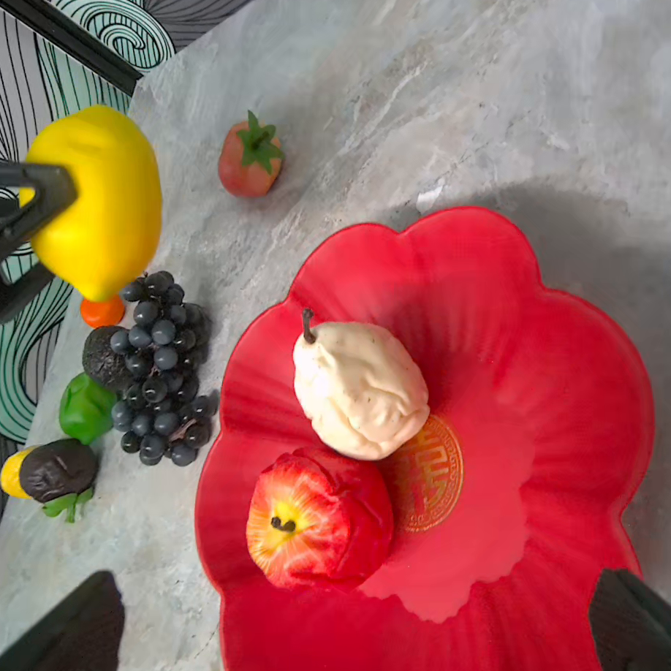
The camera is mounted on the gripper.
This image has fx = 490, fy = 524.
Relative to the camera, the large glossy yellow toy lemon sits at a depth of 23cm.
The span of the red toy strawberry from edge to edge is 5cm.
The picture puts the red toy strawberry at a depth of 42cm.
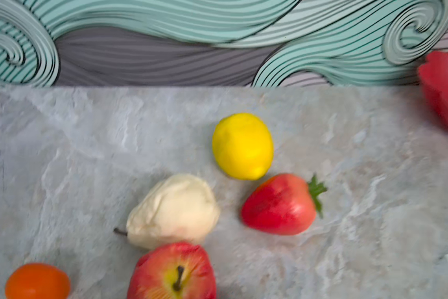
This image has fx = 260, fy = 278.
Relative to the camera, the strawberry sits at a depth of 25cm.
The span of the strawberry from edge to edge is 7cm.
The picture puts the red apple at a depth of 17cm.
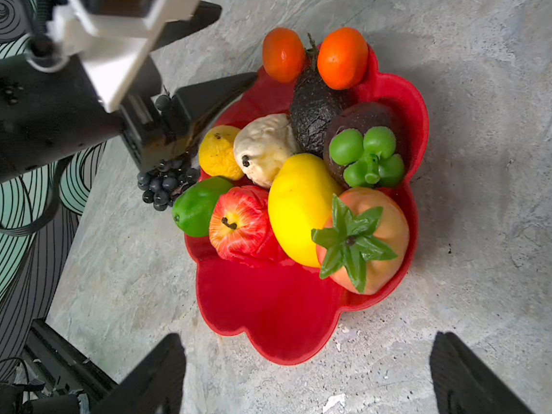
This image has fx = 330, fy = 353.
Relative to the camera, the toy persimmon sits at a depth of 18cm.
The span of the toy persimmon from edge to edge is 5cm.
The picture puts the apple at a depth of 27cm.
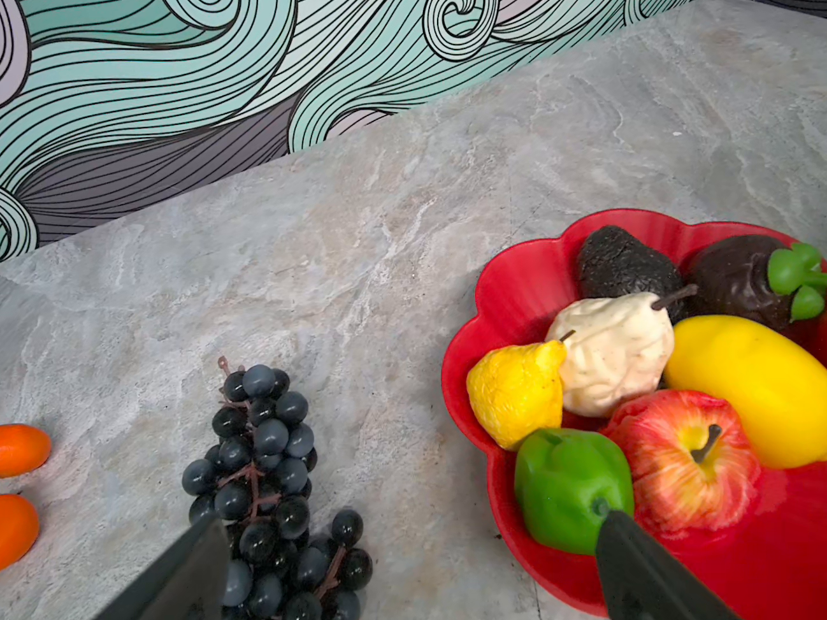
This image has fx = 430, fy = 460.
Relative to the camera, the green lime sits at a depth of 17cm.
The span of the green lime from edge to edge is 5cm.
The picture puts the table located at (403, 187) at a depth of 47cm.
